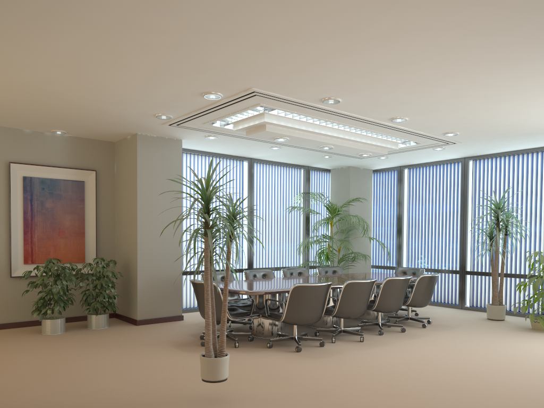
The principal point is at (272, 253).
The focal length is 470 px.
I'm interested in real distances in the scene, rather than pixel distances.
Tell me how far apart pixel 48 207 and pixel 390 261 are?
23.9 ft

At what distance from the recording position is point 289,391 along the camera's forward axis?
428 centimetres

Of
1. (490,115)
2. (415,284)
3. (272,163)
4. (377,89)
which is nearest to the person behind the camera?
(377,89)

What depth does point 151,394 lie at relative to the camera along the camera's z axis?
417 cm

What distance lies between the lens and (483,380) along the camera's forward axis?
184 inches

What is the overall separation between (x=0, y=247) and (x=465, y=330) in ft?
23.5

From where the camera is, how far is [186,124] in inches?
265

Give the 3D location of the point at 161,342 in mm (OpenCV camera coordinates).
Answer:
(-1482, 1184, 6266)

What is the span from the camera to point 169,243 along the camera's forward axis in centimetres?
776

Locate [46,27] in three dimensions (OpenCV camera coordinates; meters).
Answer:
(-1.77, -1.78, 3.67)

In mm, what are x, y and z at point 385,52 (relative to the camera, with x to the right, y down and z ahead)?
(999, -1771, 4128)

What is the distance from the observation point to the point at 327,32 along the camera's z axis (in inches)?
147

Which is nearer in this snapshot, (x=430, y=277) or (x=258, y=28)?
(x=258, y=28)

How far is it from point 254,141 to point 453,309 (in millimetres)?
5145

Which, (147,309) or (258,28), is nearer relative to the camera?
(258,28)

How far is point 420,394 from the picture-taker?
166 inches

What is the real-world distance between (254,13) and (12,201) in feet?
17.5

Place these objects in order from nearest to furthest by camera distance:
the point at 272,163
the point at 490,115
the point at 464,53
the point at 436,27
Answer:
the point at 436,27 < the point at 464,53 < the point at 490,115 < the point at 272,163

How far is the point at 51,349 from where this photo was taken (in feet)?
19.1

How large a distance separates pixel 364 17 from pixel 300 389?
125 inches

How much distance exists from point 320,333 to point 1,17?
17.3ft

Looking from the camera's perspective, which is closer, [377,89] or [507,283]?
[377,89]

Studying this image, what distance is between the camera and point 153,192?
7551mm
